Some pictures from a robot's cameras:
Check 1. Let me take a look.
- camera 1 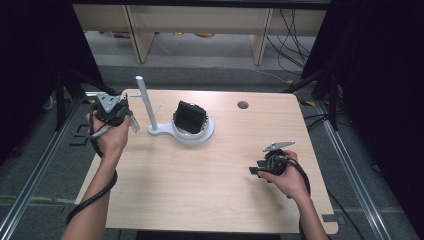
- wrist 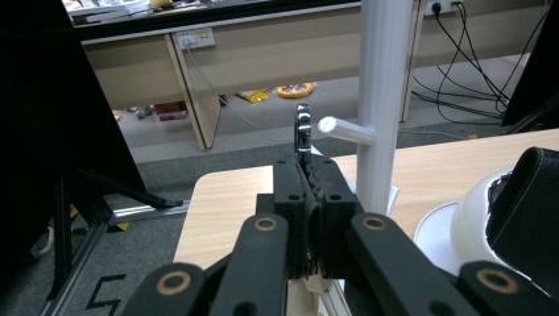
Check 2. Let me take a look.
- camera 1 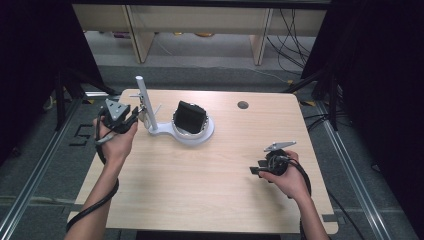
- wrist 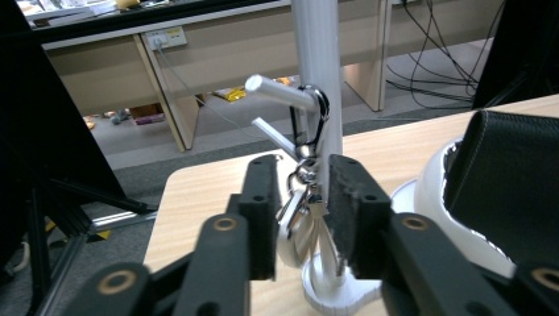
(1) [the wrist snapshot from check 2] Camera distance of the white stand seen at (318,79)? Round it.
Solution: 5 inches.
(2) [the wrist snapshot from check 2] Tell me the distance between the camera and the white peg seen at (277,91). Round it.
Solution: 4 inches.
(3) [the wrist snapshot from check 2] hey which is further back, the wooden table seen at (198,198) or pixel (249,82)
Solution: The wooden table seen at (198,198).
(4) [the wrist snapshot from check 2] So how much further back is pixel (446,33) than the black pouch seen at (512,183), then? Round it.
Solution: 49 inches.
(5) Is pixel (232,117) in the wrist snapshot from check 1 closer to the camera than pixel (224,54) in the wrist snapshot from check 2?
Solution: No.
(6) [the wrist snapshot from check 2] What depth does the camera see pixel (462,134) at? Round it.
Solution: 16 inches.
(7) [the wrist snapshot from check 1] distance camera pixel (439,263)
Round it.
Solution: 11 inches.
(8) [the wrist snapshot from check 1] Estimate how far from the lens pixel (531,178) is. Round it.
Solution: 7 inches.
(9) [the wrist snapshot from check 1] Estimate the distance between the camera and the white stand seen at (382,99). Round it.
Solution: 5 inches.
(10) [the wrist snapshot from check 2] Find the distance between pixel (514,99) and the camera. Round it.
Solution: 45 inches.
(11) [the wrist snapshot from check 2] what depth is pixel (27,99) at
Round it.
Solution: 35 inches.
